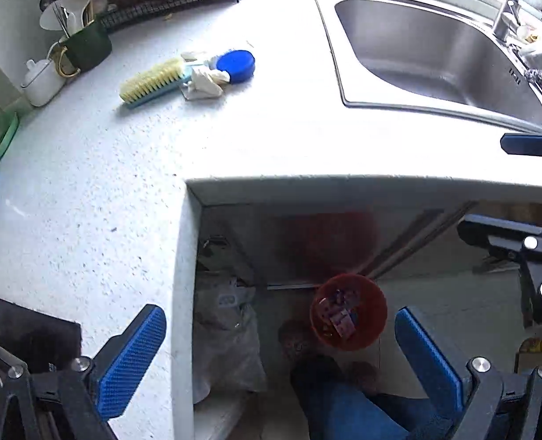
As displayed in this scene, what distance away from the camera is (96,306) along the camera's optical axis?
18.1 cm

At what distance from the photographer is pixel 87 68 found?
342 mm

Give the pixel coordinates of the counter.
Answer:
[98, 204]

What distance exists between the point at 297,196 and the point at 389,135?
105mm

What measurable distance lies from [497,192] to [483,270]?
909mm

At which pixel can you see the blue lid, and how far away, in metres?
(236, 65), 0.260 metres

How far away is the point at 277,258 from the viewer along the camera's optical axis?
0.539m

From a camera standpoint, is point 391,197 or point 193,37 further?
point 193,37

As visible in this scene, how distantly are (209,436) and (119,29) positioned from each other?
790 mm

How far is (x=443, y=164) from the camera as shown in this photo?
0.208 m

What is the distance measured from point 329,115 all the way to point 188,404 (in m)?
0.286

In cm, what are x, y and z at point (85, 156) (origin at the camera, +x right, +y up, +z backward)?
(-21.2, 7.4, -24.8)

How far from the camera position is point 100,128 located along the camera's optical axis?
0.867 ft

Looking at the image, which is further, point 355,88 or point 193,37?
point 193,37

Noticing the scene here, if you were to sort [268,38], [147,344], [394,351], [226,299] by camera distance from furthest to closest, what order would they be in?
1. [394,351]
2. [226,299]
3. [268,38]
4. [147,344]

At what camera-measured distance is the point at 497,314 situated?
0.761 m

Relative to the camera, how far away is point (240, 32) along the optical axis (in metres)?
0.321

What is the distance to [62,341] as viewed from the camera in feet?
0.512

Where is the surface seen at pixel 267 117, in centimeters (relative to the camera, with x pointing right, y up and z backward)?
(-0.3, 9.7, -24.1)
